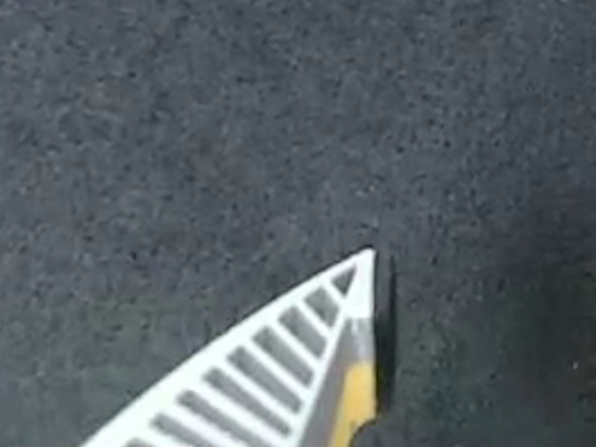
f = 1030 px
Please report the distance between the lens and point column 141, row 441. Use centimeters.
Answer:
Depth: 10.0 cm.
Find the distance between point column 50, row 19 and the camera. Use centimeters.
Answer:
It's roughly 16.3 cm from the lens.
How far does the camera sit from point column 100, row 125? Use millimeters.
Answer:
That's 162 mm.
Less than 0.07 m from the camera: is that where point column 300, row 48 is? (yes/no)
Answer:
no
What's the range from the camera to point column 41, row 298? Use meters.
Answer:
It's about 0.165 m away.
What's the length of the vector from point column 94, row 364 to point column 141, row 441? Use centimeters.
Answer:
I'd say 6.6 cm.
